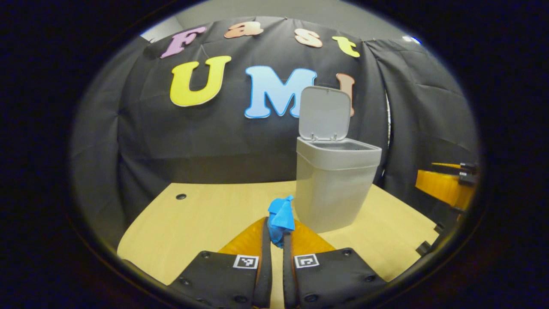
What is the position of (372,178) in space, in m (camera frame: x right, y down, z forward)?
(0.282, 0.061, 0.313)

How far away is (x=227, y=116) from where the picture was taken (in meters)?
0.607

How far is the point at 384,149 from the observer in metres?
0.780

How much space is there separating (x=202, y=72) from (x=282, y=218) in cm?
78.6

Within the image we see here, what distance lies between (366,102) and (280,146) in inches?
26.57

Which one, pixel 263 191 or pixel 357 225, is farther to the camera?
pixel 263 191

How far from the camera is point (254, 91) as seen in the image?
0.579 metres

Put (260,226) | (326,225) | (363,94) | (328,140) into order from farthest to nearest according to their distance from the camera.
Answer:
(363,94) → (328,140) → (326,225) → (260,226)

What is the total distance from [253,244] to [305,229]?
0.048 meters

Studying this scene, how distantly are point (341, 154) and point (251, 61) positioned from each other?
2.166ft

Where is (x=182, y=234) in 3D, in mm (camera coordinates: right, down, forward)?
(-303, 287, 316)

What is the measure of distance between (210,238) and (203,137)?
0.515 meters

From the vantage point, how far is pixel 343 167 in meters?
0.287

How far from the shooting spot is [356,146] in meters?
0.413

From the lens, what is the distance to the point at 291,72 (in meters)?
0.578

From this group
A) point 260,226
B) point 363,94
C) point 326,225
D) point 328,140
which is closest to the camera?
point 260,226

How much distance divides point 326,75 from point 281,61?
0.274m

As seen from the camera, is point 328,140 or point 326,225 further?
point 328,140

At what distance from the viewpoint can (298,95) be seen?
0.620m

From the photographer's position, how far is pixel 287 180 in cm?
79.3

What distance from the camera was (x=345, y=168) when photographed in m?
0.288

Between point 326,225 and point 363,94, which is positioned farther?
point 363,94

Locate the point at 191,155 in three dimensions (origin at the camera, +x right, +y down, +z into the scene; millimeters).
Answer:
(-435, -22, 632)
